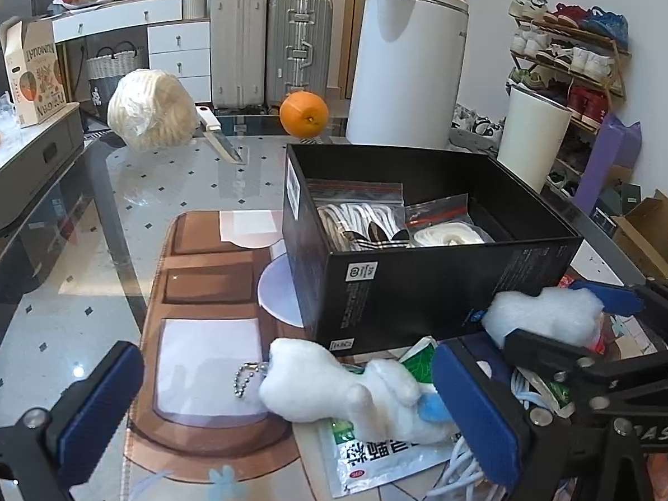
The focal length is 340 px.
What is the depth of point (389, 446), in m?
0.133
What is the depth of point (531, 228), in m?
0.208
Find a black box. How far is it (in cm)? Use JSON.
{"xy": [375, 299], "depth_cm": 15.5}
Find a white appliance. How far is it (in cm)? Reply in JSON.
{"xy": [413, 29], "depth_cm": 31.5}
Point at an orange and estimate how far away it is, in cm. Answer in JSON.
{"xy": [304, 109], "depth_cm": 40.4}
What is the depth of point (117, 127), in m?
0.363
